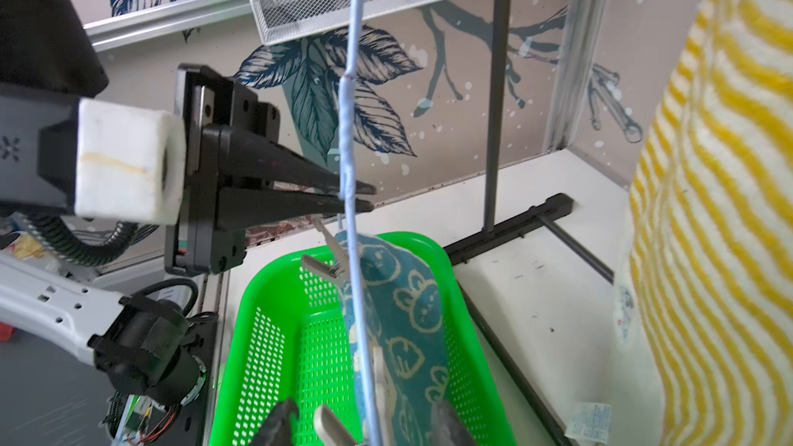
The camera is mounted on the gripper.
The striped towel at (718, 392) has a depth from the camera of 181 millimeters.
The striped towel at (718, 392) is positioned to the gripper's right.
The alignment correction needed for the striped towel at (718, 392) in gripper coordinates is 197 millimeters to the right and 68 millimeters down.
